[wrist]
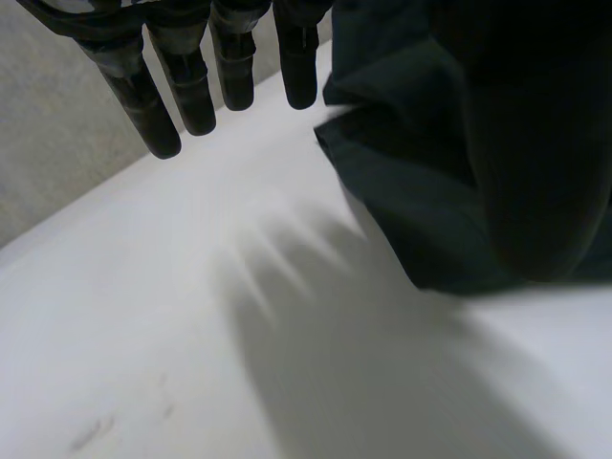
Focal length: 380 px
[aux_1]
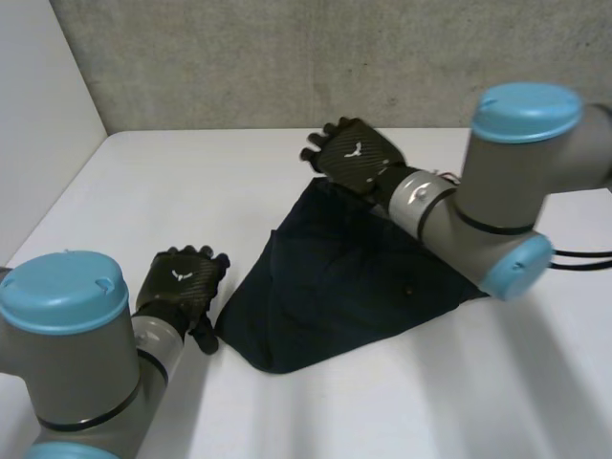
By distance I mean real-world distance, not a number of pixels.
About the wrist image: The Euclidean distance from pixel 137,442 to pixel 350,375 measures 10.8 cm.
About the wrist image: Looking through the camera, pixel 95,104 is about 62.2 cm away.
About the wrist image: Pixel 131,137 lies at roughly 66.3 cm from the camera.
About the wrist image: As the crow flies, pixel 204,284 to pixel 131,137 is 51.1 cm.
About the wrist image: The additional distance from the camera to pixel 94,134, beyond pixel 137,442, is 45.8 cm.
